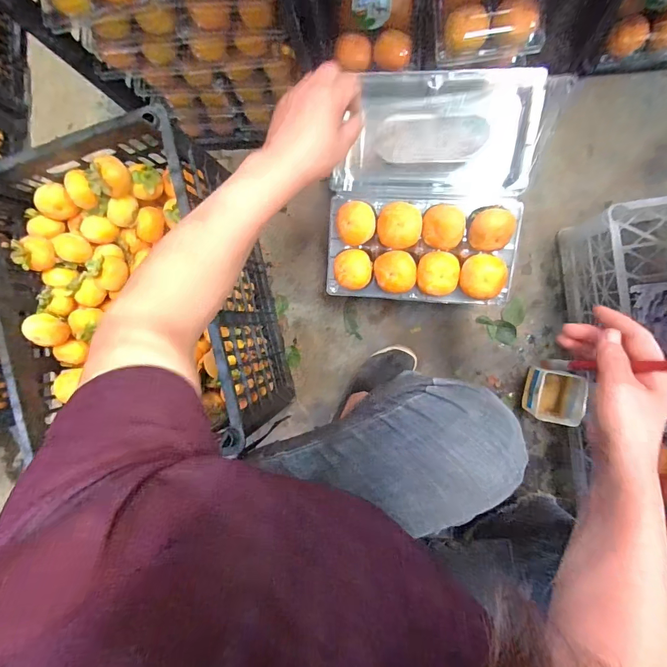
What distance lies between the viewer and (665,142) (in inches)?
26.06

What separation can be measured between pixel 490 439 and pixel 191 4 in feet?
2.02

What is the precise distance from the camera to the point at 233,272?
0.36 meters

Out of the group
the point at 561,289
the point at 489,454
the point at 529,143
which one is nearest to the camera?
the point at 489,454

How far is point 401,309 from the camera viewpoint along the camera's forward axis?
75.2 cm

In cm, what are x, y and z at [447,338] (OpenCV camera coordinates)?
(22.8, 1.0, 74.0)

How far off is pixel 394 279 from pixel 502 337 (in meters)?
0.33

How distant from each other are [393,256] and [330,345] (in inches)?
12.26

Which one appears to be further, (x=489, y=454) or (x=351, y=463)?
(x=351, y=463)

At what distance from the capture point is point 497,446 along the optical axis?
307mm

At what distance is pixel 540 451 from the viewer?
0.73m

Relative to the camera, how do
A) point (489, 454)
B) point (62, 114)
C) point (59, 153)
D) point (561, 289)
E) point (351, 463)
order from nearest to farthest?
1. point (489, 454)
2. point (351, 463)
3. point (59, 153)
4. point (561, 289)
5. point (62, 114)

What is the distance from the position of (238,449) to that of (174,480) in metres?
0.32

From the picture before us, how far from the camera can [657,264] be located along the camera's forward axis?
548 mm

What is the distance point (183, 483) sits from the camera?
0.626 feet

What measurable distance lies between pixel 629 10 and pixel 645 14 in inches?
1.18

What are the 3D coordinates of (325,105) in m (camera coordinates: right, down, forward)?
(-0.007, -0.207, 0.335)

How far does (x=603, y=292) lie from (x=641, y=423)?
0.36 meters

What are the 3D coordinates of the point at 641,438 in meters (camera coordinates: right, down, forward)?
(0.246, 0.084, 0.295)

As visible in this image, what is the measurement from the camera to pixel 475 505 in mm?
316

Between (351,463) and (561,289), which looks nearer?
(351,463)

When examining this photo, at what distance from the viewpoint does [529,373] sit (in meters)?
0.71

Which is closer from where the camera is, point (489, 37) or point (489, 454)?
point (489, 454)
